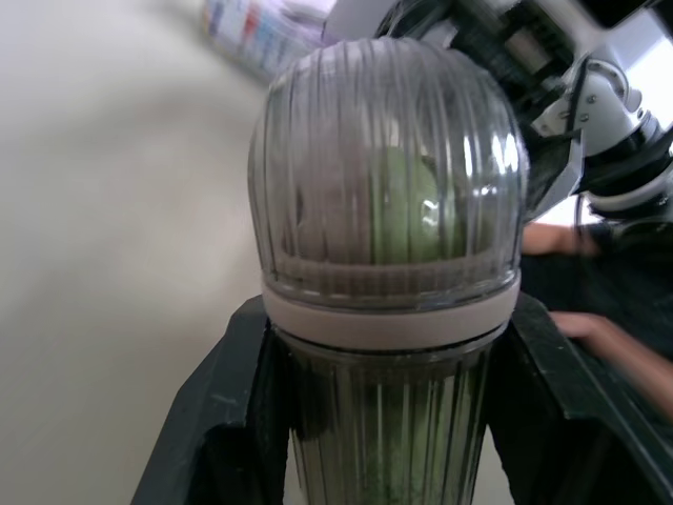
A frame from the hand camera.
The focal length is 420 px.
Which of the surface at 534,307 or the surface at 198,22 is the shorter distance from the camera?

Looks like the surface at 534,307.

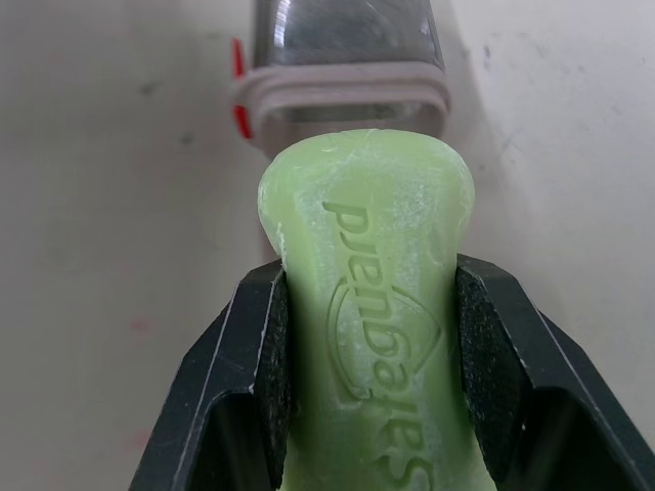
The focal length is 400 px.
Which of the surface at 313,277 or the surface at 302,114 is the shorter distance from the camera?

Looks like the surface at 313,277.

